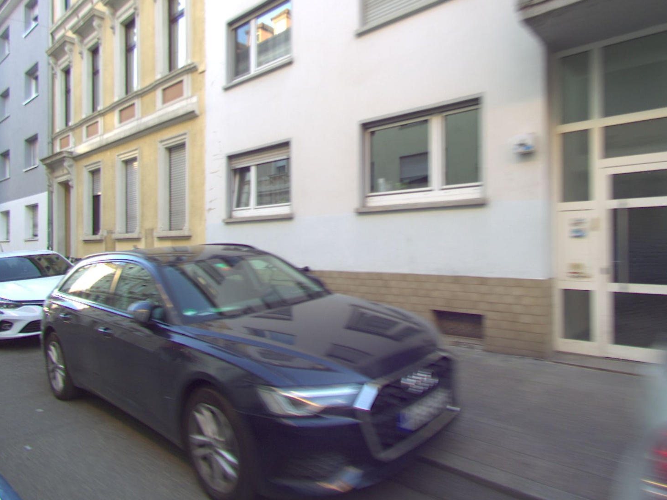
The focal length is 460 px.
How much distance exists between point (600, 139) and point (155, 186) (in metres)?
9.88

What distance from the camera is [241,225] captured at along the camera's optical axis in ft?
29.8

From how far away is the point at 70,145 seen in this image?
15549 mm

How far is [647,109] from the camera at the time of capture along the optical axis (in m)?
4.85

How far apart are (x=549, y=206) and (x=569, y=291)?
1.02 m

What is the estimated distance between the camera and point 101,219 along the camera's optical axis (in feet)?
49.1

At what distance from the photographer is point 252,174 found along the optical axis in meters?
10.2

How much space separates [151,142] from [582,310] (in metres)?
10.4

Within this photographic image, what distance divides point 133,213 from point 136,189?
66 centimetres

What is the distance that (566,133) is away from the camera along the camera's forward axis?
534cm

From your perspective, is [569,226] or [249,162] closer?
[569,226]

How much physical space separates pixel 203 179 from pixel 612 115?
7.76m

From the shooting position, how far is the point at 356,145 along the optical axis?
7024 mm

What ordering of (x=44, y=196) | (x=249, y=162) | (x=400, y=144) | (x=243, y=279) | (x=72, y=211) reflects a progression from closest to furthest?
(x=243, y=279)
(x=249, y=162)
(x=400, y=144)
(x=72, y=211)
(x=44, y=196)

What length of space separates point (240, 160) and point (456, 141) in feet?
14.7

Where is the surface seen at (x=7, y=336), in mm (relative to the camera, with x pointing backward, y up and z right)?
(-6958, -1252, -4860)

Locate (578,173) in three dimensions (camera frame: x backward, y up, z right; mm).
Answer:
(-5301, 876, 2887)

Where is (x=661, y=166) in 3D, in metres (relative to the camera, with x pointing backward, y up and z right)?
(-4.67, 0.84, 3.42)

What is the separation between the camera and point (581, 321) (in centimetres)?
524

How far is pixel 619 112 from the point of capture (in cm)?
504

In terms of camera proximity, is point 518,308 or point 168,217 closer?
point 518,308

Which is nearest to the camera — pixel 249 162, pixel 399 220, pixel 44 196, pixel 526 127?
pixel 526 127

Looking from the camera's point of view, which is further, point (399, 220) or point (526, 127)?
point (399, 220)
